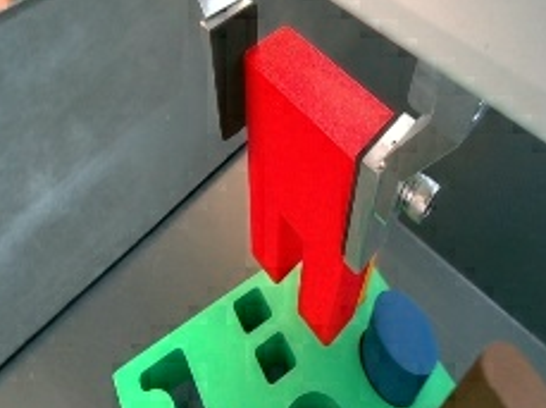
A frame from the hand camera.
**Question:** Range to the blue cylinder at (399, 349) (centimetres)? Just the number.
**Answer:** 25.1

